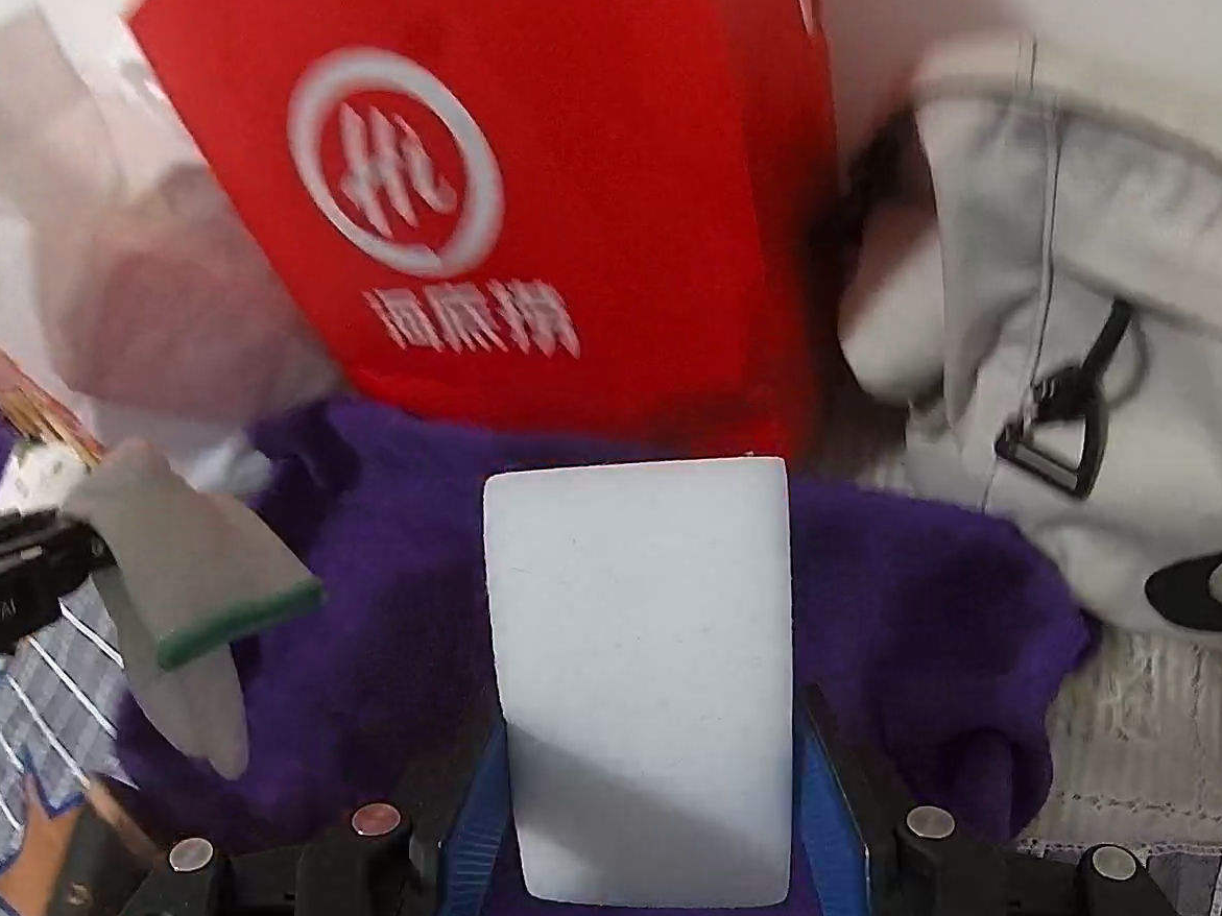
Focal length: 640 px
The upright white sponge is approximately 4.9cm in width.
